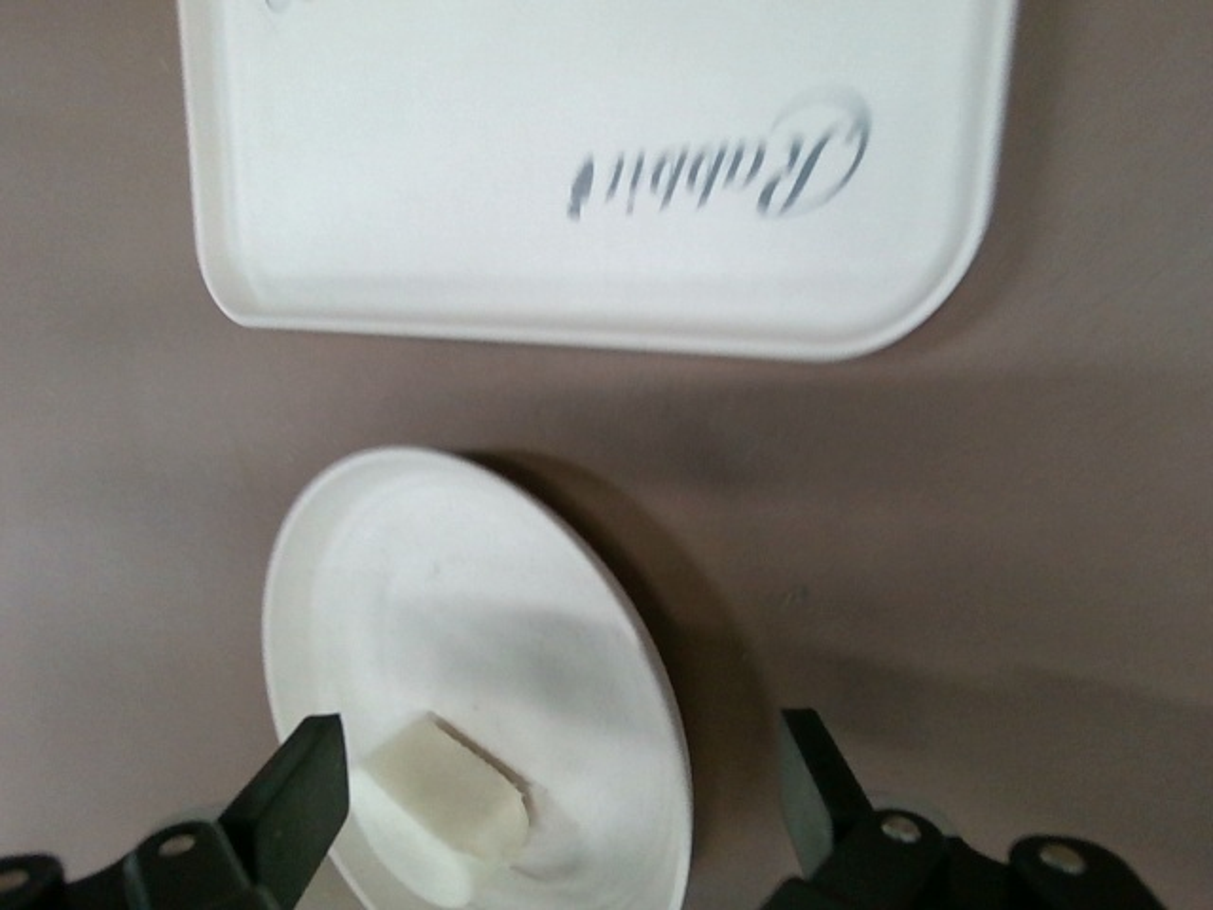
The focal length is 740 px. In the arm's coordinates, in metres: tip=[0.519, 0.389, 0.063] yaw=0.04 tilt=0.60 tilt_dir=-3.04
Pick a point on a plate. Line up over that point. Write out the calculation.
Plate: at (427, 588)
Where the gripper would land: (703, 627)
Offset right in the picture ≈ -0.111 m
Offset up in the picture ≈ -0.007 m (as if seen from straight overhead; perspective puts the point's pixel above the landing spot)
Picture right, in the arm's axes = (cos(yaw), sin(yaw)) = (cos(0.04), sin(0.04)) = (0.999, 0.040)
Picture up, in the arm's axes = (-sin(yaw), cos(yaw)) = (-0.040, 0.999)
Move = offset right × picture right + offset up × picture up = -0.111 × (0.999, 0.040) + (-0.007) × (-0.040, 0.999) = (-0.111, -0.011) m
Goal = tip + move = (0.519, 0.389) + (-0.111, -0.011) = (0.408, 0.378) m
Distance to move = √((-0.111)² + (-0.011)²) = 0.112 m
Lined up to begin with (within 0.02 m)? 0.112 ≥ 0.02, so no
